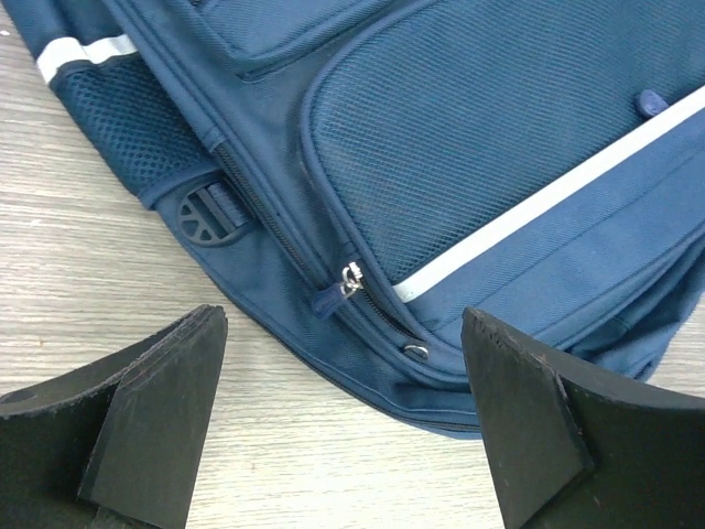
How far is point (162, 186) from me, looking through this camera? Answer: 19.9 cm.
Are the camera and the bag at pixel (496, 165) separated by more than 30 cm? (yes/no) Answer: No.
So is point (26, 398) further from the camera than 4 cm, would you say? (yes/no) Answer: Yes.
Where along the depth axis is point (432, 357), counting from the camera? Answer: 21.2 cm.
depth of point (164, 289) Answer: 23.3 cm.
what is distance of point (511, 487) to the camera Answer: 10.6 cm.
